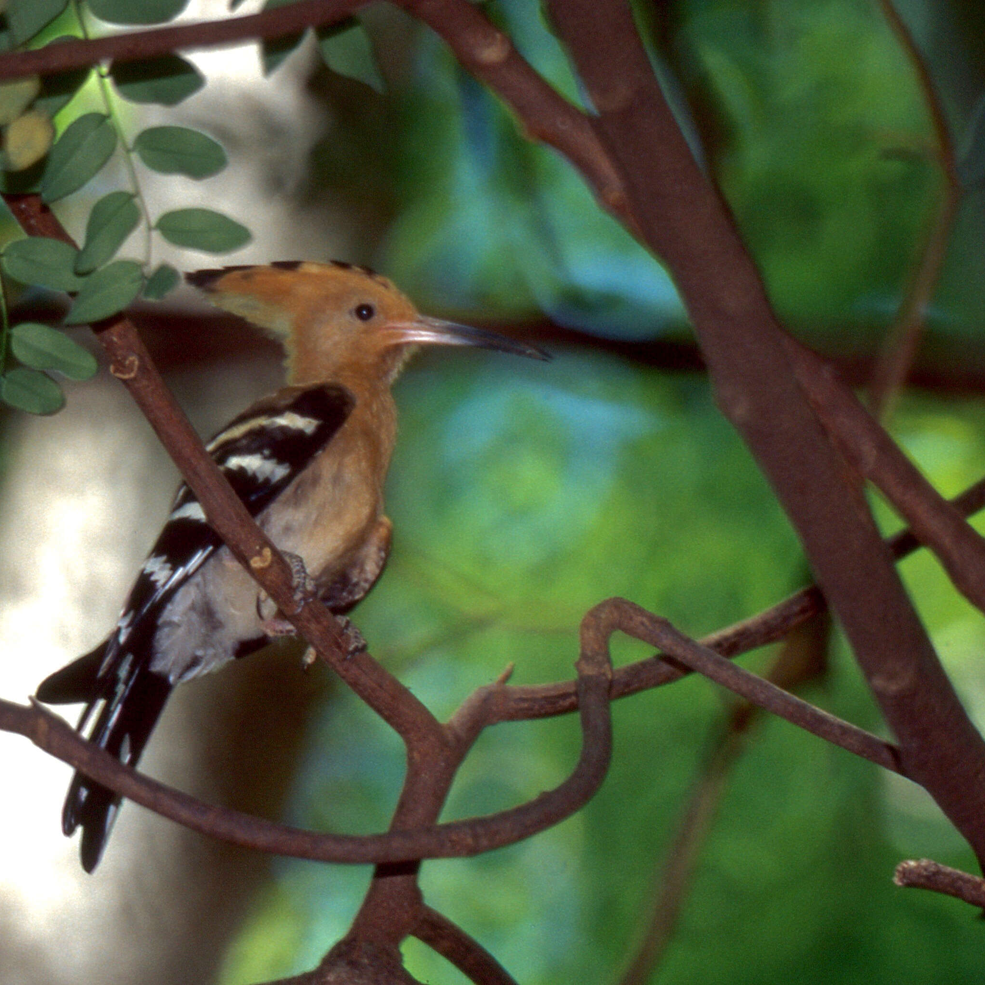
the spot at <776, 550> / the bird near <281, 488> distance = 19.6 cm.
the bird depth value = 55.0 cm.
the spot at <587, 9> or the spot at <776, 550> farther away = The spot at <776, 550>.
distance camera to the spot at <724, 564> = 64.4 cm.
